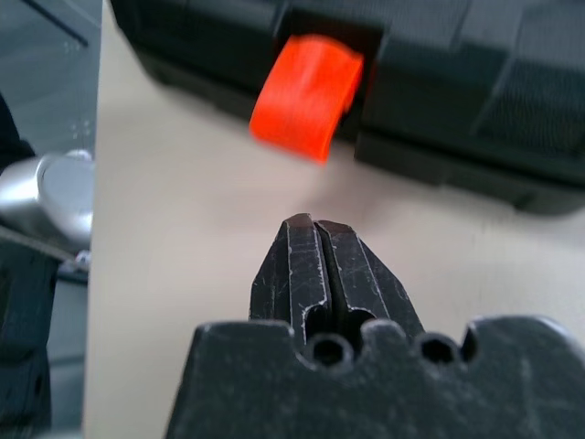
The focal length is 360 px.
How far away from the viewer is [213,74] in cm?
15.4

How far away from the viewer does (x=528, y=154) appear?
0.380 ft

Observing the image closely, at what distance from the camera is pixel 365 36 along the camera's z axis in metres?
0.116

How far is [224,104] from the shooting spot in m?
0.171

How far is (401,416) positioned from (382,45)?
0.105 m

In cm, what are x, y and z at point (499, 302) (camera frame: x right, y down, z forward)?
(7.9, 3.3, 13.5)

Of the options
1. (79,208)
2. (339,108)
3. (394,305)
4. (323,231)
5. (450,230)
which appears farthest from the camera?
(79,208)

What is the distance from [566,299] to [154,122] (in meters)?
0.200

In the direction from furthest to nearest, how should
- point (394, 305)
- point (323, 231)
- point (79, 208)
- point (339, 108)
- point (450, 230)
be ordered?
1. point (79, 208)
2. point (450, 230)
3. point (339, 108)
4. point (323, 231)
5. point (394, 305)

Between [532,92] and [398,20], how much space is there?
0.045m

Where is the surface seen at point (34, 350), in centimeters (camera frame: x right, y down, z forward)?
(-19.0, 10.1, 26.5)

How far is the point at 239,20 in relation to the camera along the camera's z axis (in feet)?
0.411

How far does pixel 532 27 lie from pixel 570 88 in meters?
0.024

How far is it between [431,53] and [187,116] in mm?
126

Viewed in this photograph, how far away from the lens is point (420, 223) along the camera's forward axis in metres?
0.149

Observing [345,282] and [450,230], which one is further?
[450,230]

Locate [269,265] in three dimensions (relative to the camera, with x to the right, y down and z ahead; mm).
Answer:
(-4, 10, 75)

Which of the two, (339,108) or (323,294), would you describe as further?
(339,108)

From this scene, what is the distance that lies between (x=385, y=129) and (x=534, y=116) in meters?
0.046

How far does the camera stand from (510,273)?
0.140 metres

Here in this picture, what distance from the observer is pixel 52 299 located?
29.7 cm

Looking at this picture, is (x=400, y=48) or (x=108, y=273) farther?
(x=108, y=273)

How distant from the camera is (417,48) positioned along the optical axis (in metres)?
0.110
